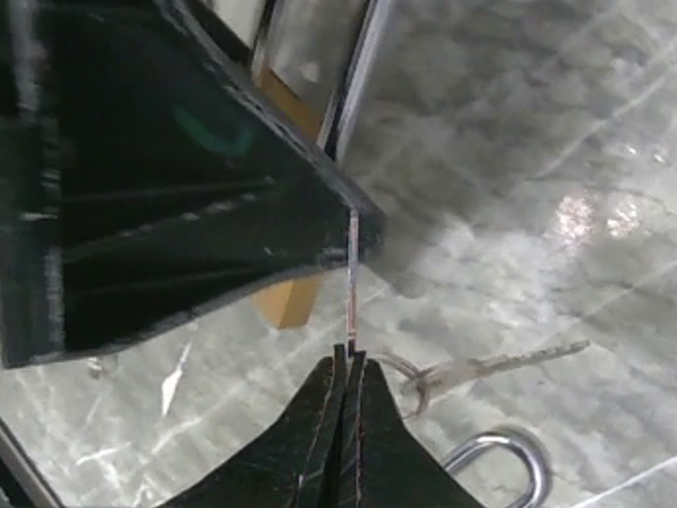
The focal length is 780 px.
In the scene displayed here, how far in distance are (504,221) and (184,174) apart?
0.08m

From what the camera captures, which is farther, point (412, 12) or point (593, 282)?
point (412, 12)

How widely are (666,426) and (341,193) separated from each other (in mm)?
91

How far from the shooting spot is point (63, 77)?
12.3 centimetres

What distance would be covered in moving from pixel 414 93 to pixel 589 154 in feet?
0.17

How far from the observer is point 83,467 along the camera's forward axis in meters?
0.35

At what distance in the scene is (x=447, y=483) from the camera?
0.09m

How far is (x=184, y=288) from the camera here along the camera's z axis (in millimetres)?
157

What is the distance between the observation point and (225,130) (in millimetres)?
146

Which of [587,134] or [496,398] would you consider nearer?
[587,134]

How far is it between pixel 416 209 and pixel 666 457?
0.09m

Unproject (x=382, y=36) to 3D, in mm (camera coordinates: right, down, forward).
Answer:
(12, -57, 204)

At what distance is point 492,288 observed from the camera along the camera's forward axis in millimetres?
198

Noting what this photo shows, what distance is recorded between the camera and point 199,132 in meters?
0.14

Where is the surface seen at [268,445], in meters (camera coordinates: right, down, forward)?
(-0.009, 0.024, 0.098)

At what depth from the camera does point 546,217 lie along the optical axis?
18.5 cm

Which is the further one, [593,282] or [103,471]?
[103,471]
